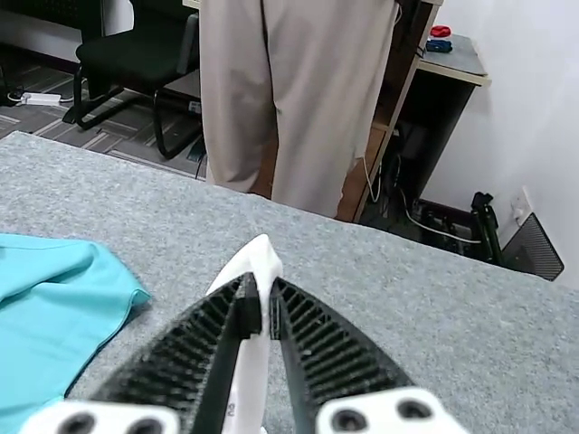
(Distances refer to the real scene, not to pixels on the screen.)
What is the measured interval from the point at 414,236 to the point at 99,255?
1.171 m

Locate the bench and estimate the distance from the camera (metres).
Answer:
[406, 289], 0.484 metres

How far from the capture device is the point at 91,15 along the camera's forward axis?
201.7 centimetres

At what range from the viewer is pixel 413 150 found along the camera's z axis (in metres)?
1.377

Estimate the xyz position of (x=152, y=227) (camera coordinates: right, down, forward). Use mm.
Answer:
(-155, 19, 508)

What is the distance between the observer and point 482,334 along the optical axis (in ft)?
1.471

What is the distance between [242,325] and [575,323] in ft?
1.672

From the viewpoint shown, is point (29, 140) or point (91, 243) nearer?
point (91, 243)

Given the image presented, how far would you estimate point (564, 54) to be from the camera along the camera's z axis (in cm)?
106.4

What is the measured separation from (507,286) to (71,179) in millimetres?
581

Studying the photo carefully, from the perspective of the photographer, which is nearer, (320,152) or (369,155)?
(320,152)

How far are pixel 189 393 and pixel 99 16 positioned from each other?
2.329 meters

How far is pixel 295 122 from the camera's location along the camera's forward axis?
2.608 feet

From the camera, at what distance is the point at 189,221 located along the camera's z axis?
0.524 m

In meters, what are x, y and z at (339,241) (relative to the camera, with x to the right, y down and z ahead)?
(0.079, 0.038, 0.529)

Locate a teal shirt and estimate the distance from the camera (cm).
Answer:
(45, 298), 40.2 cm

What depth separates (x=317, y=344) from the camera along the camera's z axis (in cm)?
9.8

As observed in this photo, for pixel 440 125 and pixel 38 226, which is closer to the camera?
pixel 38 226

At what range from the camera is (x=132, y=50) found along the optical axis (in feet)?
5.533
